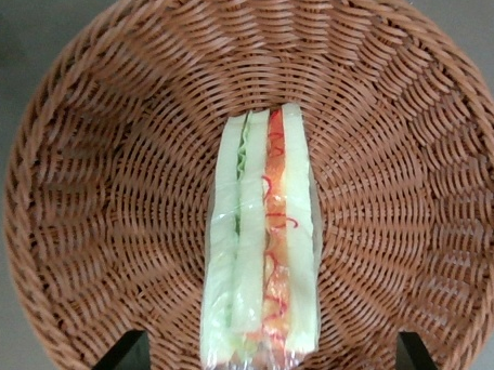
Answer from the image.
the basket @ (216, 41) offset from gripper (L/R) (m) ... left by 0.043
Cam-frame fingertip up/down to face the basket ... up
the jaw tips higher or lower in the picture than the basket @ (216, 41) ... lower
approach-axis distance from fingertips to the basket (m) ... 0.116
